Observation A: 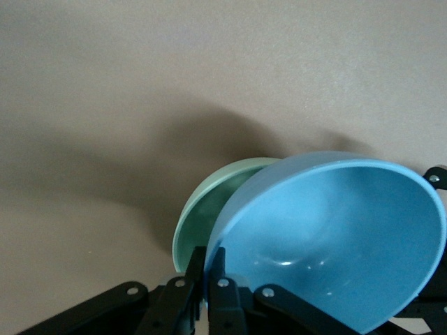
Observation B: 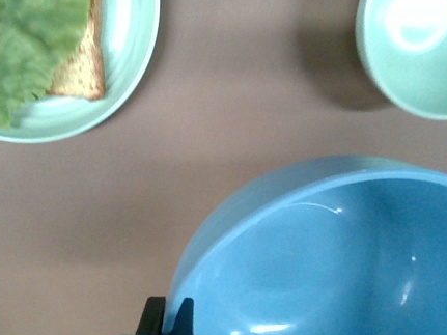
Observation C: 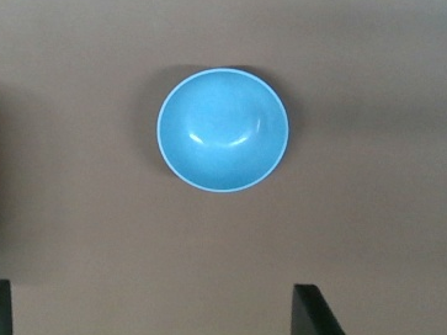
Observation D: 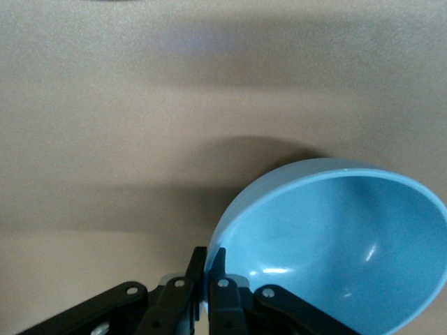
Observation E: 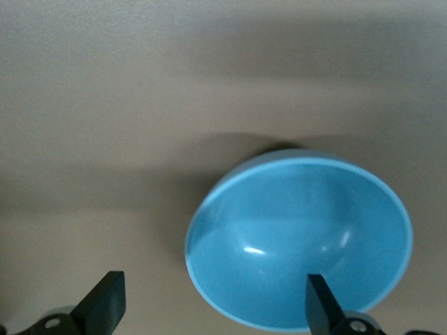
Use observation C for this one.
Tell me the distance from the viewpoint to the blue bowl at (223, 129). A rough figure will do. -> Its depth is about 54cm.
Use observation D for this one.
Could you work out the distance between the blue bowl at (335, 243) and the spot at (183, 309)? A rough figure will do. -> Just about 13cm.
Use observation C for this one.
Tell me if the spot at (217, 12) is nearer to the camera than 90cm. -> yes
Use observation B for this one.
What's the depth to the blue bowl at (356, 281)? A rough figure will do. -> 19cm from the camera.
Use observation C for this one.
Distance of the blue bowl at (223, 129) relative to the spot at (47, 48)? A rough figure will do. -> It comes to 22cm.
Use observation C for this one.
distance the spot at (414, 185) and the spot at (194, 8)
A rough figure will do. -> Close to 33cm.
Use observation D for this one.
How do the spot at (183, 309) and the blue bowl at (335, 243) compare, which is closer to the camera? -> The spot at (183, 309) sits closer.
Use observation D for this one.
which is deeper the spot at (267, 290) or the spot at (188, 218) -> The spot at (188, 218) is the more distant one.
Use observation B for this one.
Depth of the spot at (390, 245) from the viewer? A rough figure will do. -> It's about 19cm away.
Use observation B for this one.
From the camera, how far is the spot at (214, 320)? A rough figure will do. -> Estimated at 18cm.
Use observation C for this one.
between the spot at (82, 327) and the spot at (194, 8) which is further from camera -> The spot at (82, 327) is deeper.
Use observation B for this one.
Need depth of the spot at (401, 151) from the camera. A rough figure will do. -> 36cm.
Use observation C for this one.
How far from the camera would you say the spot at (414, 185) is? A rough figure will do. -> Somewhere near 59cm.
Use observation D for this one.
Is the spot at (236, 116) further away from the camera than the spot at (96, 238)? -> no
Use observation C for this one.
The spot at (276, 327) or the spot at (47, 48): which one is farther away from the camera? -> My answer is the spot at (276, 327).
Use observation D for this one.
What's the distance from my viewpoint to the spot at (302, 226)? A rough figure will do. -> Approximately 19cm.
